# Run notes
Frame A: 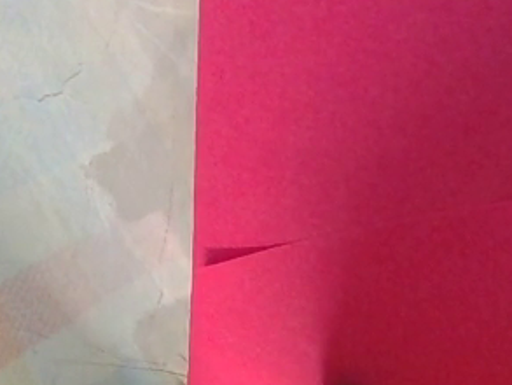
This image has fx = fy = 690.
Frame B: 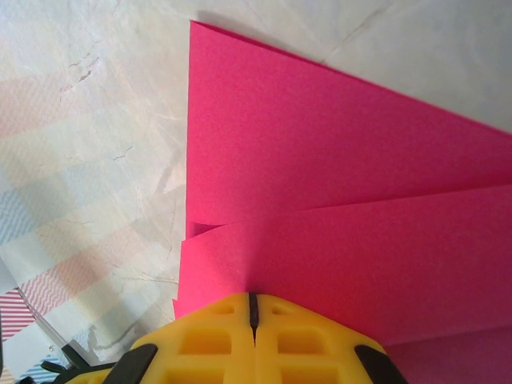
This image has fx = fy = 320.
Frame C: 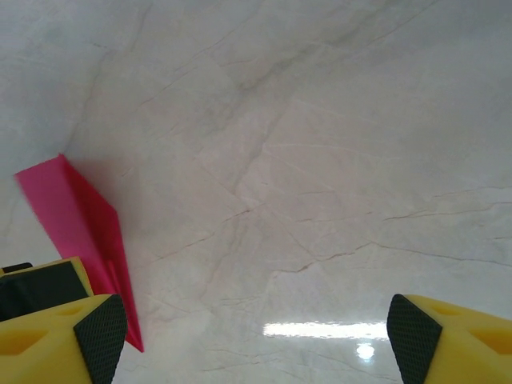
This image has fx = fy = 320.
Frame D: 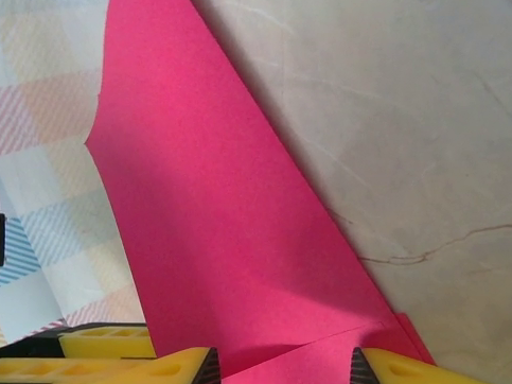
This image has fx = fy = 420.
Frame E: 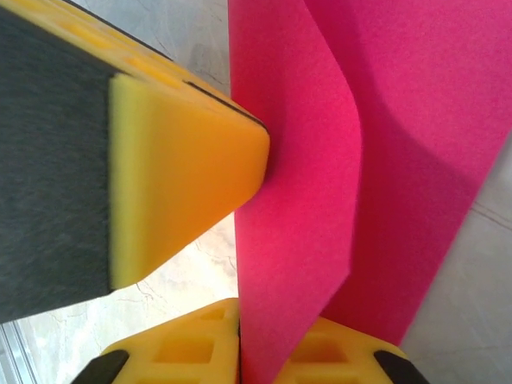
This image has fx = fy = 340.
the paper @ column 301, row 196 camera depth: 3.0 inches
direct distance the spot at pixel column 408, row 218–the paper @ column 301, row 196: 0.9 inches
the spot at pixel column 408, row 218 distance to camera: 2.7 inches
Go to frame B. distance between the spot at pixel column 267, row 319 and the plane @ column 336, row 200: 1.3 inches
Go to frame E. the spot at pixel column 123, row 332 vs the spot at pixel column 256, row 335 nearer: the spot at pixel column 256, row 335
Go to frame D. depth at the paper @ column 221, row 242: 4.5 inches
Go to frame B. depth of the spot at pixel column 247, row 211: 3.0 inches
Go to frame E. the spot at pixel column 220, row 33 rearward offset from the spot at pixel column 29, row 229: 1.9 inches
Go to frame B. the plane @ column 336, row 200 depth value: 2.4 inches
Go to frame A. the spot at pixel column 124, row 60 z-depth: 3.7 inches
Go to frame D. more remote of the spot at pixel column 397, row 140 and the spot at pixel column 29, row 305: the spot at pixel column 29, row 305
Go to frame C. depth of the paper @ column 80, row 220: 11.6 inches
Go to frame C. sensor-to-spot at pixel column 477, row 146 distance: 6.1 inches
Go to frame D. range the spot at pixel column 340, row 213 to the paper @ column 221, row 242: 1.7 inches
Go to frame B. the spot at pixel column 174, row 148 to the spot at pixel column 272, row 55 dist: 1.6 inches
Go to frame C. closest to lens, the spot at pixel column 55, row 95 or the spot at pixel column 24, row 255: the spot at pixel column 55, row 95
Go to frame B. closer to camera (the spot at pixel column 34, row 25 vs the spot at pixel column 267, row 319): the spot at pixel column 267, row 319
